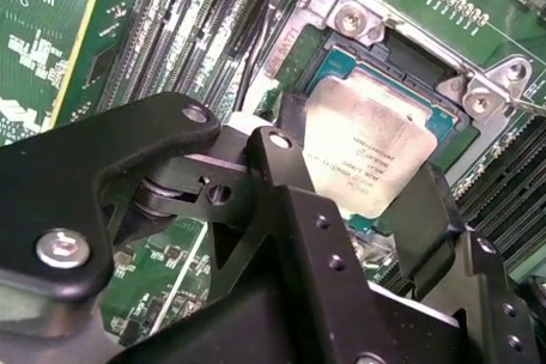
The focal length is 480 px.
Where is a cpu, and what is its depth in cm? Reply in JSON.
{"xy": [366, 143], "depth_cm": 15.2}
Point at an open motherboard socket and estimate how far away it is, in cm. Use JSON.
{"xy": [355, 14], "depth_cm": 13.1}
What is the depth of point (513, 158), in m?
0.16
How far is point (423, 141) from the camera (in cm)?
15.0
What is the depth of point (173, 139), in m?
0.10
